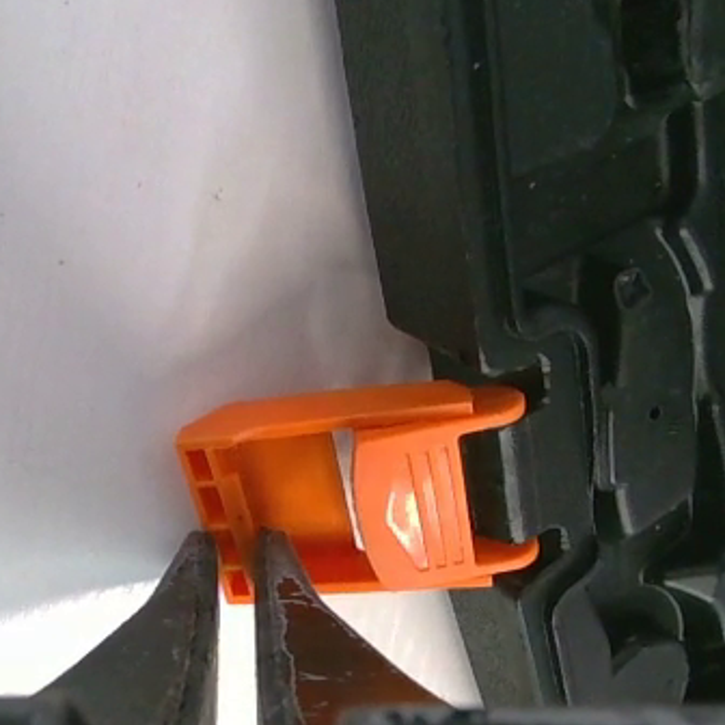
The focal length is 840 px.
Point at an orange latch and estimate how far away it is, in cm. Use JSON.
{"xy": [354, 471], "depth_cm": 13.1}
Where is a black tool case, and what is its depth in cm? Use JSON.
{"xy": [646, 145], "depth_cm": 13.5}
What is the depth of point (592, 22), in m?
0.118
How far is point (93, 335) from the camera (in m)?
0.130
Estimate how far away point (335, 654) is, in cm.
9.1
